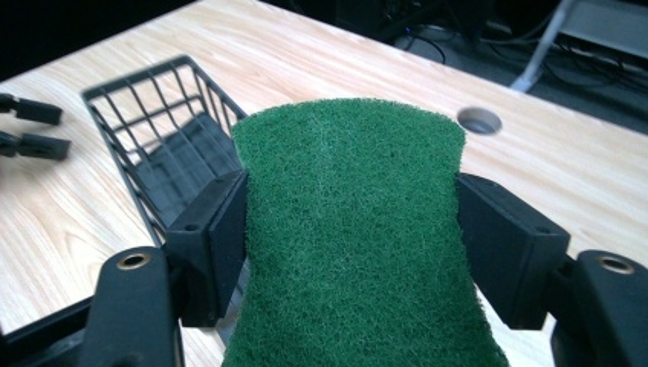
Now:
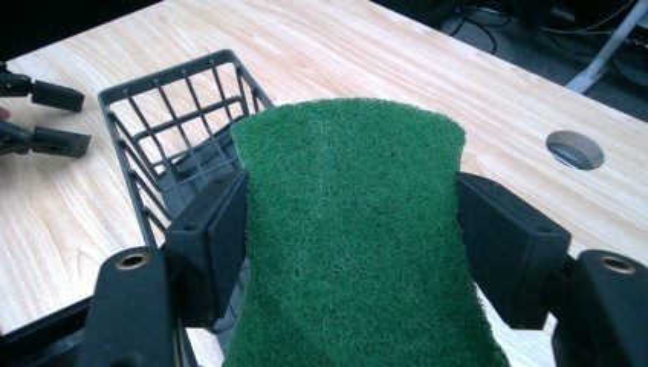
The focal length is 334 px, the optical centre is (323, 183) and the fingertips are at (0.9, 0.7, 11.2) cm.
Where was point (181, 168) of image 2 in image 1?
[155, 158]
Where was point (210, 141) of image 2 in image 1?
[176, 133]
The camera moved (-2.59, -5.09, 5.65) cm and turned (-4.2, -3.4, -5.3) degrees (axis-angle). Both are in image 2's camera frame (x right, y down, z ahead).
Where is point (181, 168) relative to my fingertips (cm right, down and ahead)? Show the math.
Same point in image 1: (155, 158)
Lens distortion: small
Corrected for the turn = (155, 158) rotated by (4.2, 3.4, 5.3) degrees = (182, 120)
Parallax in y = 120 − 168 = -48 px
Pixels from centre = 120 − 183 = -63 px
Depth = (focal length × move down − pixels from centre × move ahead) / parallax = (334 × (-5.09) − (-63) × 5.65) / (-48) = (-1700.06 − (-355.95)) / (-48) = -1344.11 / (-48) = 28.0 cm
Right of the camera = (x − centre x) × depth / focal length = (181 − 323) × 28.0 / 334 = -11.9 cm
Down from the camera = (y − centre y) × depth / focal length = (168 − 183) × 28.0 / 334 = -1.3 cm
From the fingertips = (right, down, depth) − fingertips = (-11.9, -1.3, 28.0) − (0.9, 0.7, 11.2) = (-12.8, -2.0, 16.8) cm
Would the fingertips close on that exact spot? no
